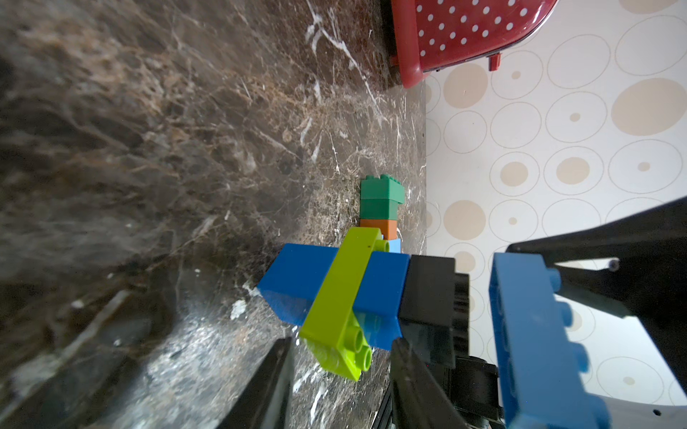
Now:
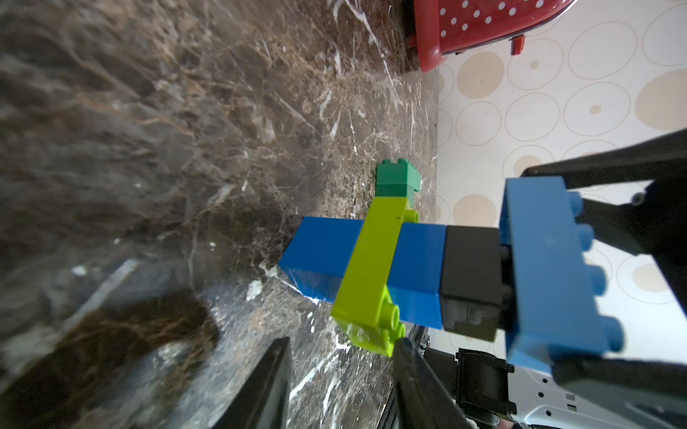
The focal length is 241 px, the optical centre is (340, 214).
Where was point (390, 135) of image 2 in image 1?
[374, 150]
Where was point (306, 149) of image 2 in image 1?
[287, 174]
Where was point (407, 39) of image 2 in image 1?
[389, 58]
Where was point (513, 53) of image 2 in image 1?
[490, 69]
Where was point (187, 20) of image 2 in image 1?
[172, 76]
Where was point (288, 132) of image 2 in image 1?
[269, 161]
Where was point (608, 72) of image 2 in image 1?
[585, 81]
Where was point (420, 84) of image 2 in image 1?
[405, 98]
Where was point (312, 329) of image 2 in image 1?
[297, 342]
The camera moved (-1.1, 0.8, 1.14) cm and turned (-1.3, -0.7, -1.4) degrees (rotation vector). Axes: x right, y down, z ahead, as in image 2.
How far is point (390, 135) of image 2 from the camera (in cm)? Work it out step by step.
Same point in image 1: (374, 150)
Lens distortion: small
Without the rotation = (374, 150) rotated by (1.3, 0.7, 1.4) degrees = (379, 145)
Shift in x = 379 - 390 = -11 px
Pixels from centre = 379 - 340 = 39 px
Depth = (focal length * move right - pixels from centre * move ahead) / shift = (241 * (-1.1) - 39 * 1.14) / (-11) = (-265.1 - 44.46) / (-11) = -309.56 / (-11) = 28.1 cm
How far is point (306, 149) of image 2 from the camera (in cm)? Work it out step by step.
Same point in image 1: (287, 174)
Lens distortion: small
Without the rotation = (287, 174) rotated by (1.3, 0.7, 1.4) degrees = (291, 167)
Shift in y = 167 - 149 = 18 px
Pixels from centre = 167 - 214 = -47 px
Depth = (focal length * move down - pixels from centre * move ahead) / shift = (241 * 0.8 - (-47) * 1.14) / 18 = (192.8 - (-53.58)) / 18 = 246.38 / 18 = 13.7 cm
